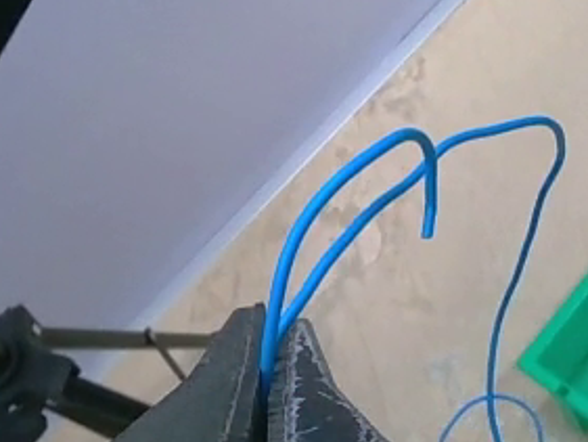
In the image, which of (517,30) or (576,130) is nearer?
(576,130)

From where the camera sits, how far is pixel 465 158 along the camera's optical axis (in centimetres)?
71.4

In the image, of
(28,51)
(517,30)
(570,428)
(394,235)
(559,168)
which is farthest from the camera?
(517,30)

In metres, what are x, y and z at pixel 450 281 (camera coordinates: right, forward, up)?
(0.128, 0.662, -0.049)

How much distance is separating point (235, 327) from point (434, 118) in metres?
0.640

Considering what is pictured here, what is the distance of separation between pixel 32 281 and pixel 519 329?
410 millimetres

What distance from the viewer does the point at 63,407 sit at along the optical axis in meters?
0.405

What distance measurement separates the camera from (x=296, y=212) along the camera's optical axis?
2.517 ft

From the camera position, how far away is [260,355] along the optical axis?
12.2cm

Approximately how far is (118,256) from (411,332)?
278mm

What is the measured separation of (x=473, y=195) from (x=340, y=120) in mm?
171

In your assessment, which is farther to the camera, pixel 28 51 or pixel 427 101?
pixel 427 101

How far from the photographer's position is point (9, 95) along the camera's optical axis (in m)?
0.619

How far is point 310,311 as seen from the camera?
2.321 feet

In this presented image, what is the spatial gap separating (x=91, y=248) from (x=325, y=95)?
26.8 centimetres

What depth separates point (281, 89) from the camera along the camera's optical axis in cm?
76.9

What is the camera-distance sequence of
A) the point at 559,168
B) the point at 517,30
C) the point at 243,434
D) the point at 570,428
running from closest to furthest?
1. the point at 243,434
2. the point at 570,428
3. the point at 559,168
4. the point at 517,30

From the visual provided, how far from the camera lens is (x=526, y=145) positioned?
0.694 meters

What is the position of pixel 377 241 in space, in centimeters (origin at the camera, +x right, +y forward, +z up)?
(7.3, 71.1, -1.8)

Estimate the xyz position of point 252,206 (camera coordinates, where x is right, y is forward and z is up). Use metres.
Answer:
(-0.040, 0.793, 0.015)

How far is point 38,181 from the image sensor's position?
0.669 metres

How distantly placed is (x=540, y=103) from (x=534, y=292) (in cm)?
18.0

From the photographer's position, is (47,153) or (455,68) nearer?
(47,153)
